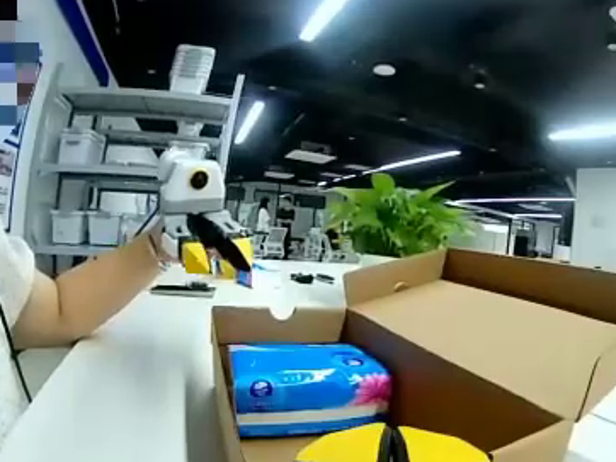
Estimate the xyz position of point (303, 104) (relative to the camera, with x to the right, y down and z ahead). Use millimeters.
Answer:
(-96, -1562, 4239)

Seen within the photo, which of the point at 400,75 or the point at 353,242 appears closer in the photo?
the point at 353,242

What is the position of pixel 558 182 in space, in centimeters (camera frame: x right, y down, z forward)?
(352.9, -79.6, 418.8)

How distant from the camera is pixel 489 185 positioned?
4.665 metres

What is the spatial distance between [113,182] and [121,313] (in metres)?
2.557

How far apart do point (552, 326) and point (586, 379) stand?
0.088 meters

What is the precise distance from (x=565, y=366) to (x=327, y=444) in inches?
7.25

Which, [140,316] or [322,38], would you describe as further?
[322,38]

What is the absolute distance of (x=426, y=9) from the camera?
2205mm

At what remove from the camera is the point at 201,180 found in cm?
42.2

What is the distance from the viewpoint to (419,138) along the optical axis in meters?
4.651

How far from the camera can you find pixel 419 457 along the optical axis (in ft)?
0.250

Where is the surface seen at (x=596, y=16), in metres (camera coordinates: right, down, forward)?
(1.808, -1.569, 1.497)

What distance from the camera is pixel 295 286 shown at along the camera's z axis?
112.3 cm

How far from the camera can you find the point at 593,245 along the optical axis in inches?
150.81

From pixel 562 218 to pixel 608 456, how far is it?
17.070 feet

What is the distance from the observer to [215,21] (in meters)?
2.704

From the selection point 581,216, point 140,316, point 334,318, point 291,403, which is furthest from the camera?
point 581,216

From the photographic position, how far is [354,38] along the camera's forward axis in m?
2.813

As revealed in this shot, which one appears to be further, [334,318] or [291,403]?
[334,318]

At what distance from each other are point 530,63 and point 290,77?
7.954ft

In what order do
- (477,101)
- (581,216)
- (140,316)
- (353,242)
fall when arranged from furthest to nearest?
(581,216)
(477,101)
(353,242)
(140,316)

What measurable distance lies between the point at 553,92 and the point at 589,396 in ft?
12.040
